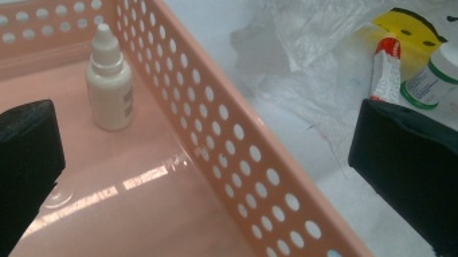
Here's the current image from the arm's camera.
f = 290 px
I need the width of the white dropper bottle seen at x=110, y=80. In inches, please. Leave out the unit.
1.1
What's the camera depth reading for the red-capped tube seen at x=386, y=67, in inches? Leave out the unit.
11.9
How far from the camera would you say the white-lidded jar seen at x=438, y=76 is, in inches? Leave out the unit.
10.6
